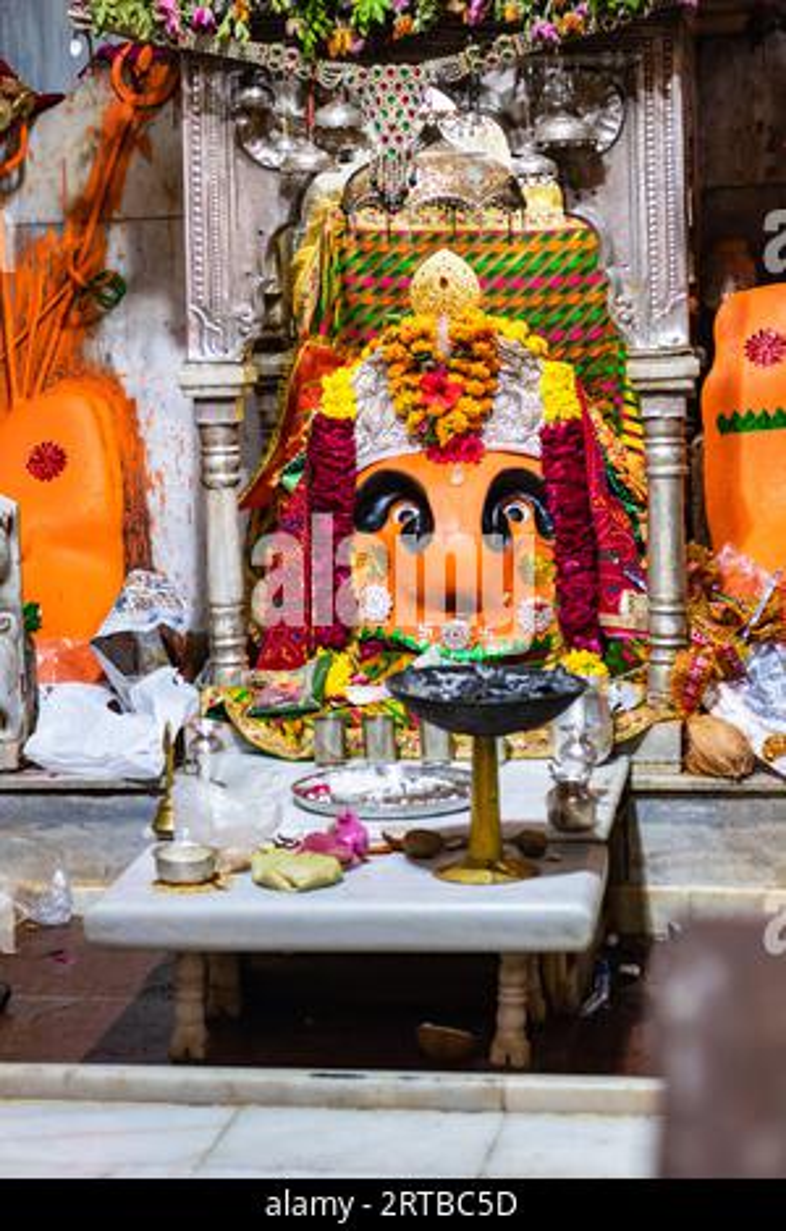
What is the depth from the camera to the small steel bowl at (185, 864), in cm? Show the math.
Edges: (154, 864), (217, 864)
Actual span across the line of sight ≈ 16.0 cm
Span in the image = 217 − 154 = 63 px
Focal length ≈ 2180 px
Distance = focal length × actual span / span in the image = 2180 × 16.0 / 63 = 553.7 cm
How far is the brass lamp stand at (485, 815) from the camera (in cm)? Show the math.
Edges: (473, 737), (518, 880)
Actual span across the line of sight ≈ 38.3 cm
Span in the image = √((518 − 473)² + (880 − 737)²) = 150 px
Distance = focal length × actual span / span in the image = 2180 × 38.3 / 150 = 556.6 cm
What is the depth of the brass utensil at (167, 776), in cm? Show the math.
Edges: (165, 726), (163, 840)
Actual span across the line of sight ≈ 31.6 cm
Span in the image = √((165 − 163)² + (840 − 726)²) = 114 px
Distance = focal length × actual span / span in the image = 2180 × 31.6 / 114 = 604.3 cm
